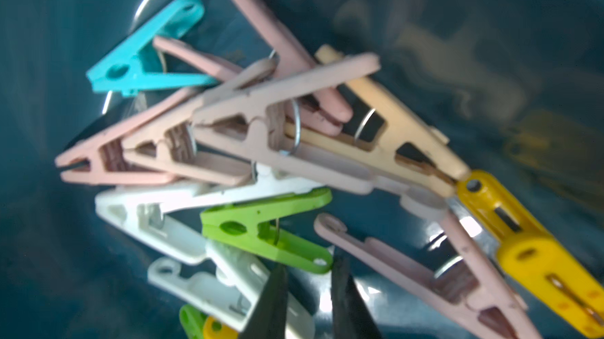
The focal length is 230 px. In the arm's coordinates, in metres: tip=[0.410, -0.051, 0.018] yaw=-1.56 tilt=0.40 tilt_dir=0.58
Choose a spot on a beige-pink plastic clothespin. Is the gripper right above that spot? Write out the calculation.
Beige-pink plastic clothespin: at (107, 170)
Spot straight below the gripper: (304, 270)
Error right in the image ≈ -0.076 m
Error up in the image ≈ 0.040 m
Image right, in the arm's axes = (cos(yaw), sin(yaw)) = (cos(-1.56), sin(-1.56)) = (0.011, -1.000)
Image up, in the arm's axes = (-sin(yaw), cos(yaw)) = (1.000, 0.011)
Move = error right × image right + error up × image up = -0.076 × (0.011, -1.000) + 0.040 × (1.000, 0.011) = (0.039, 0.076) m
Goal = tip + move = (0.410, -0.051) + (0.039, 0.076) = (0.449, 0.025) m
Length of the move = √(0.039² + 0.076²) = 0.085 m
Lined up (within 0.02 m)? 0.085 ≥ 0.02, so no
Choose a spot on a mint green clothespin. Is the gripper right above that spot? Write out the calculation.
Mint green clothespin: at (237, 225)
Spot straight below the gripper: (304, 270)
Error right in the image ≈ -0.027 m
Error up in the image ≈ 0.019 m
Image right, in the arm's axes = (cos(yaw), sin(yaw)) = (cos(-1.56), sin(-1.56)) = (0.011, -1.000)
Image up, in the arm's axes = (-sin(yaw), cos(yaw)) = (1.000, 0.011)
Move = error right × image right + error up × image up = -0.027 × (0.011, -1.000) + 0.019 × (1.000, 0.011) = (0.019, 0.027) m
Goal = tip + move = (0.410, -0.051) + (0.019, 0.027) = (0.429, -0.024) m
Length of the move = √(0.019² + 0.027²) = 0.033 m
Lined up (within 0.02 m)? 0.033 ≥ 0.02, so no
